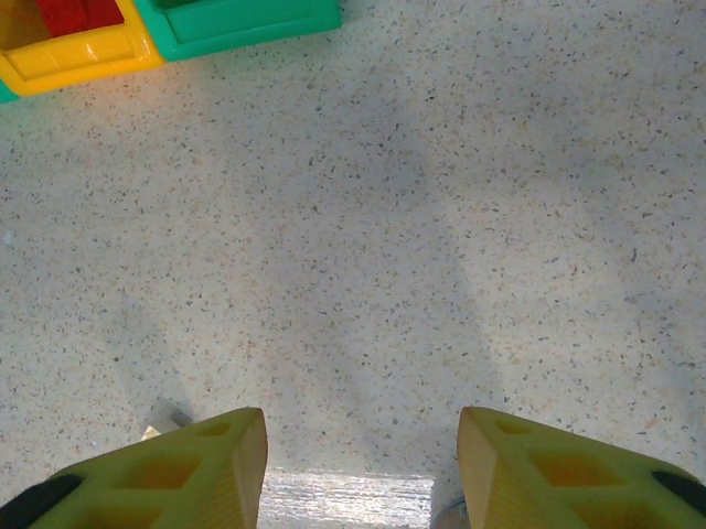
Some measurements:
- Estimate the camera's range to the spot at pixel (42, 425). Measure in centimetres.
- 31.9 centimetres
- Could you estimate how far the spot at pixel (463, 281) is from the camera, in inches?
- 10.3 inches
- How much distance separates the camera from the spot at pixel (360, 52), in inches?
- 11.2 inches
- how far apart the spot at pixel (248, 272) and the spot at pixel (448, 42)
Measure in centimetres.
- 19.8 centimetres
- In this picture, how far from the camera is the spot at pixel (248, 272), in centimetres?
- 29.2 centimetres
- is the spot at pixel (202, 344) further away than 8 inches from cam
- Yes
